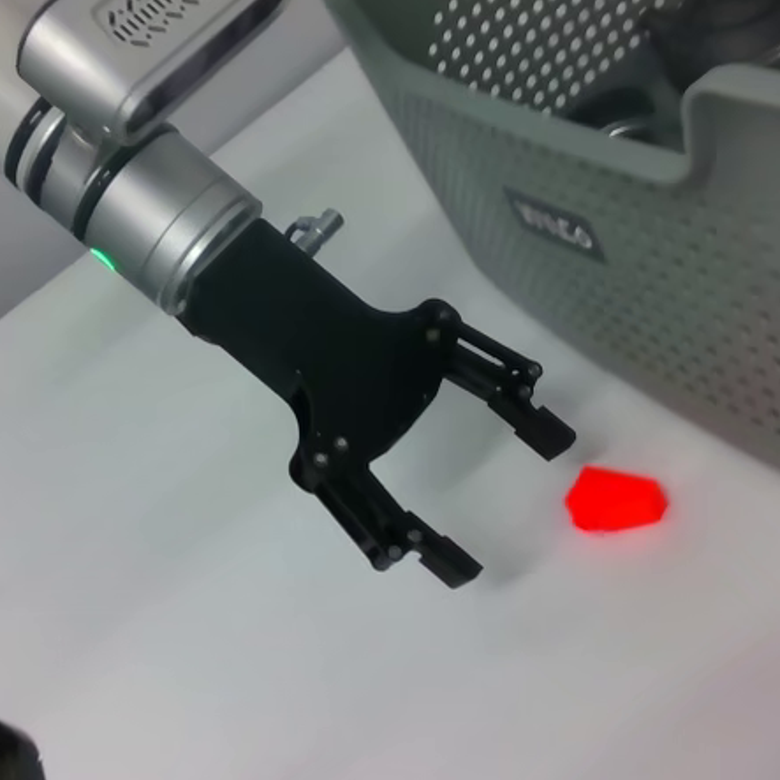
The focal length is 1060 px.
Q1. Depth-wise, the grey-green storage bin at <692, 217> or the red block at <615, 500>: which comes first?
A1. the grey-green storage bin

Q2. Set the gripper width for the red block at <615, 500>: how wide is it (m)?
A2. 0.024 meters

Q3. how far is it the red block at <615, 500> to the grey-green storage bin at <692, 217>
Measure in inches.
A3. 5.4 inches

